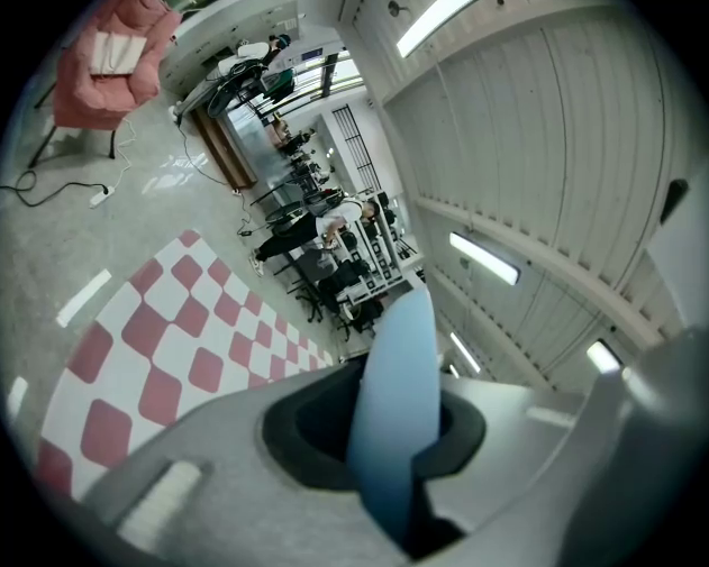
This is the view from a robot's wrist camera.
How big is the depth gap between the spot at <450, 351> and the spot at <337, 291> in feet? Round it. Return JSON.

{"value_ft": 5}

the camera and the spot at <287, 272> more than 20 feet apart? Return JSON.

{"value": false}

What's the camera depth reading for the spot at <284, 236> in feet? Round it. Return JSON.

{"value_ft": 6}

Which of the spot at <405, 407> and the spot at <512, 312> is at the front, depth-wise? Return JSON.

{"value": "spot at <405, 407>"}

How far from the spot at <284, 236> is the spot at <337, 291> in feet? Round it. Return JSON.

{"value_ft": 4}

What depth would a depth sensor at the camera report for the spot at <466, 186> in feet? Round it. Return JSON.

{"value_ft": 6}

